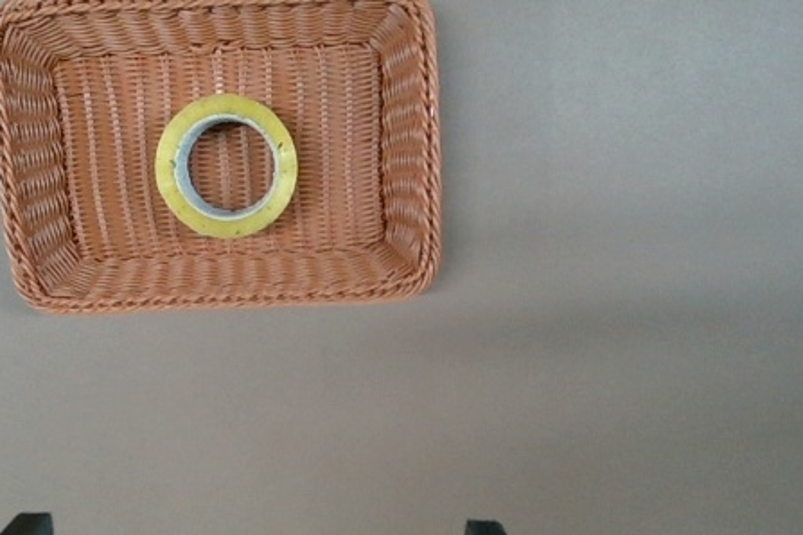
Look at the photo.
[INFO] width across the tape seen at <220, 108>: 11 centimeters.
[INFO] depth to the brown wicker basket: 58 centimeters.
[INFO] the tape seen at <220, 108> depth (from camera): 55 centimeters.
